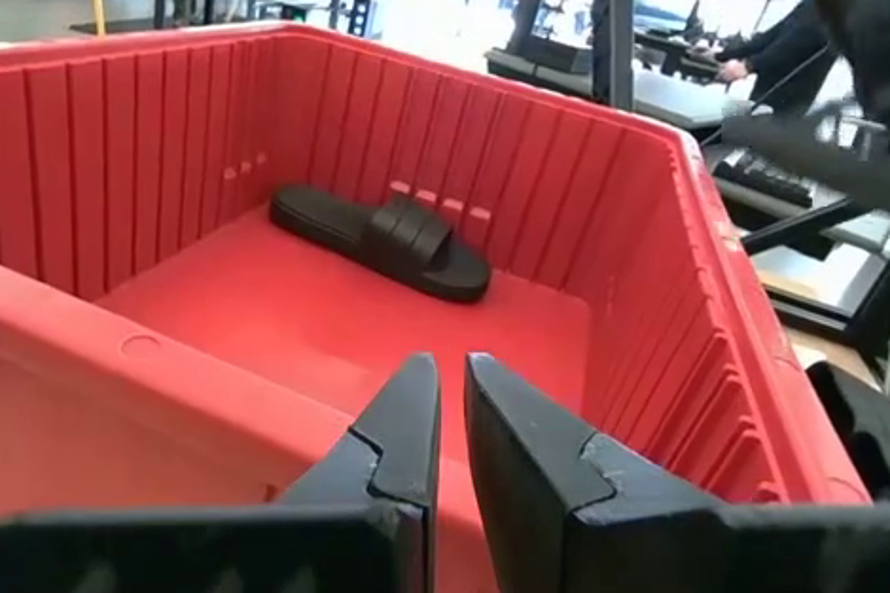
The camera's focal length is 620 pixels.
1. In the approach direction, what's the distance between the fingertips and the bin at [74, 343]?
36 millimeters.
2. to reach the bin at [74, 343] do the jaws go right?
No.
